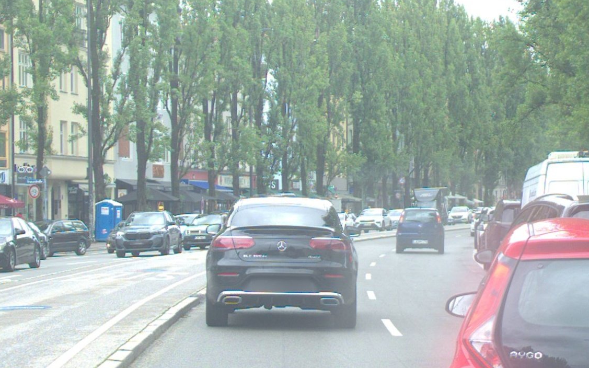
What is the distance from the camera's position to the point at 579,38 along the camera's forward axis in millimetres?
50772

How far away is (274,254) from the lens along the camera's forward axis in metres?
21.0

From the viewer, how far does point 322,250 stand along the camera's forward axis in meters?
21.1

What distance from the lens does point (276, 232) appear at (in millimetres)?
21066

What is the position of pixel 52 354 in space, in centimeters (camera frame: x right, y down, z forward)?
(-230, 161, 1707)

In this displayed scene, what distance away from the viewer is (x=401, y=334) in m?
21.1

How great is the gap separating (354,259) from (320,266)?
0.42 metres

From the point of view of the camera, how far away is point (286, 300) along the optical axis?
21042 mm

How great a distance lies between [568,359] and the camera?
7.02m

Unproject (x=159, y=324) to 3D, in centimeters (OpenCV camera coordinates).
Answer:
(-158, 163, 2093)

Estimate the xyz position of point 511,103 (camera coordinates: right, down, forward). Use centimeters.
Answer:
(935, -343, 7689)

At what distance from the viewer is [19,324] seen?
21.2 metres

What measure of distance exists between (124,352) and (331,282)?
4539 mm

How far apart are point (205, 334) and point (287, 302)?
3.47 feet

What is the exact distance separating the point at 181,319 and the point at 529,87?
183ft

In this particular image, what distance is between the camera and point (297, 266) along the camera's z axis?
21.0 meters

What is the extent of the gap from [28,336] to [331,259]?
387 centimetres

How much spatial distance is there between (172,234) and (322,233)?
140ft
